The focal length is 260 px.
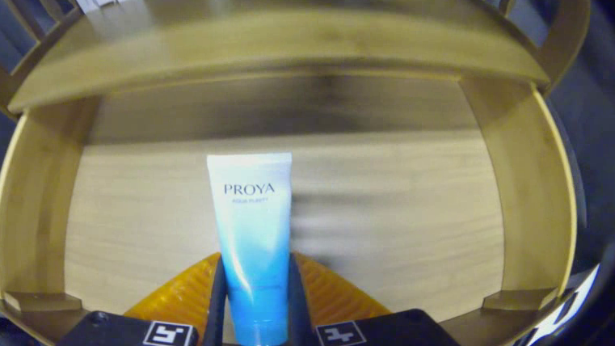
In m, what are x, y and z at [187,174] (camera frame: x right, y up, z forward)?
(-0.114, -0.003, 0.229)

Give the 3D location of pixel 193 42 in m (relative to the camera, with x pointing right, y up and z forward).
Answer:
(-0.073, 0.100, 0.140)

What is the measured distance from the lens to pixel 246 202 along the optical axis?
4.78 inches

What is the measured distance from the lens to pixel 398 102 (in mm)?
273

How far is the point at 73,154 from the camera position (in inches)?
8.32

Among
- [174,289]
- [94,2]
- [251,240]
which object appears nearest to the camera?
[174,289]

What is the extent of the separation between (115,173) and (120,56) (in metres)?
0.149

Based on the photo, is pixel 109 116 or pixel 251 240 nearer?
pixel 251 240

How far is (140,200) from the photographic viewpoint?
0.214 meters

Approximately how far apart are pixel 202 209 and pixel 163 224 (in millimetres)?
42

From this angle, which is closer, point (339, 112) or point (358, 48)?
point (358, 48)

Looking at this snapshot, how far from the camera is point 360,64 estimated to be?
14.1cm

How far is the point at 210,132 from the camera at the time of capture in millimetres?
247

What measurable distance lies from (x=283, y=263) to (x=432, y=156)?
198mm

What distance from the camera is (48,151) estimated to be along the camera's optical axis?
168 millimetres

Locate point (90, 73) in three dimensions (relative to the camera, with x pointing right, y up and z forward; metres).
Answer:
(-0.160, 0.084, 0.129)

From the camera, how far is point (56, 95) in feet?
0.399

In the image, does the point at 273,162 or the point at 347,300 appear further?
the point at 273,162

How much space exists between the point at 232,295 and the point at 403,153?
0.683 feet

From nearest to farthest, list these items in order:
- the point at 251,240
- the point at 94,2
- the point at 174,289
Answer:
1. the point at 174,289
2. the point at 251,240
3. the point at 94,2

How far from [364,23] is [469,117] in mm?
204

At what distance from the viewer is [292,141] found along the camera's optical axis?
9.75 inches

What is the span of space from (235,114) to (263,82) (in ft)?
0.191
